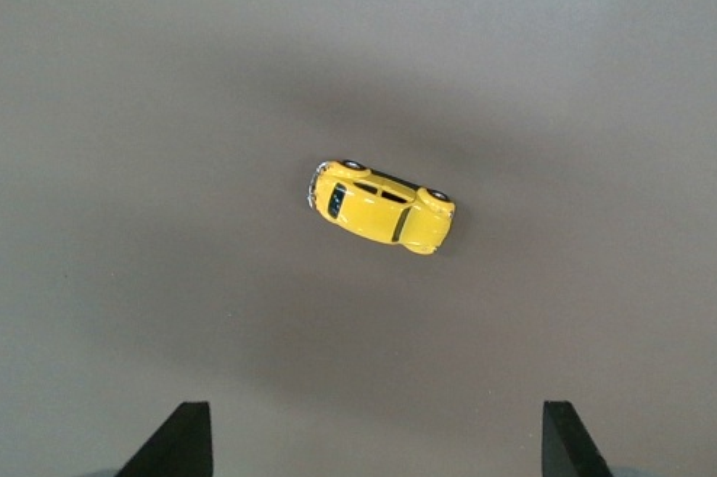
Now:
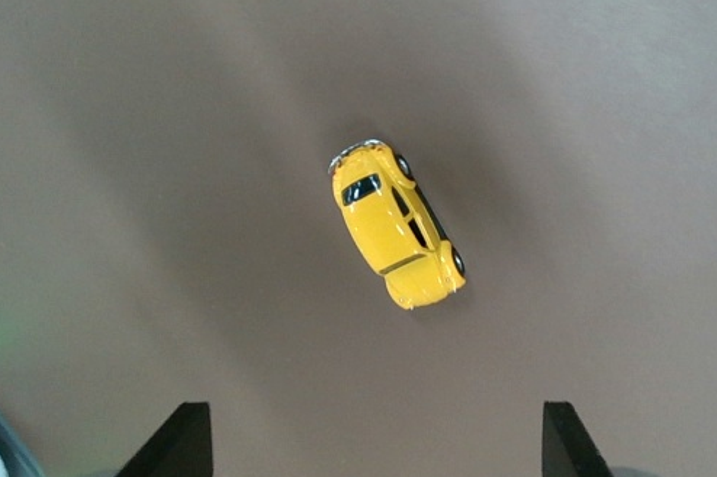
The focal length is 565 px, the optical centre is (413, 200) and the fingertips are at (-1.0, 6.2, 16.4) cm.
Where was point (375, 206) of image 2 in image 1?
[354, 203]
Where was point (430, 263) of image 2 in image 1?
[419, 209]
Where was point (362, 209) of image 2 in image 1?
[348, 211]
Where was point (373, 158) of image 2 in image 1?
[329, 176]
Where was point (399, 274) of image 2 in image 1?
[407, 233]
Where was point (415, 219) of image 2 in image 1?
[385, 190]
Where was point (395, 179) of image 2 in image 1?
[353, 176]
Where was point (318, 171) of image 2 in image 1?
[308, 214]
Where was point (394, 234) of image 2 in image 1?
[380, 210]
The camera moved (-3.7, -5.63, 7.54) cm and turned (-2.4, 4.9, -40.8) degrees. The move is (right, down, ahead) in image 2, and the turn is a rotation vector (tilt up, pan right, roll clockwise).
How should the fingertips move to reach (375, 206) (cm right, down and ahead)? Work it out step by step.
In image 1: (354, 203)
Lens distortion: small
With the camera's turn undone = (354, 203) rotated by (2.4, -4.9, 40.8) degrees = (329, 125)
Disparity in y = 125 - 206 = -81 px
Pixels from centre = 125 - 200 = -75 px
Depth = (focal length * move down - pixels from centre * move ahead) / disparity = (565 * (-5.63) - (-75) * 7.54) / (-81) = (-3180.95 - (-565.5)) / (-81) = -2615.45 / (-81) = 32.3 cm
Right of the camera = (x - centre x) * depth / focal length = (375 - 413) * 32.3 / 565 = -2.2 cm
Down from the camera = (y - centre y) * depth / focal length = (206 - 200) * 32.3 / 565 = 0.3 cm
Offset = (right, down, depth) - fingertips = (-2.2, 0.3, 32.3) - (-1.0, 6.2, 16.4) = (-1.2, -5.9, 15.9) cm
If I closed now, would that point be between the fingertips? no
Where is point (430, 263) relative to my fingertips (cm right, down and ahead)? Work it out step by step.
In image 1: (419, 209)
Lens distortion: small
With the camera's turn undone = (419, 209) rotated by (2.4, -4.9, 40.8) degrees = (375, 172)
Disparity in y = 172 - 263 = -91 px
Pixels from centre = 172 - 200 = -28 px
Depth = (focal length * move down - pixels from centre * move ahead) / disparity = (565 * (-5.63) - (-28) * 7.54) / (-91) = (-3180.95 - (-211.12)) / (-91) = -2969.83 / (-91) = 32.6 cm
Right of the camera = (x - centre x) * depth / focal length = (430 - 413) * 32.6 / 565 = 1.0 cm
Down from the camera = (y - centre y) * depth / focal length = (263 - 200) * 32.6 / 565 = 3.6 cm
Offset = (right, down, depth) - fingertips = (1.0, 3.6, 32.6) - (-1.0, 6.2, 16.4) = (2.0, -2.6, 16.2) cm
If I closed now, would that point be between the fingertips? no
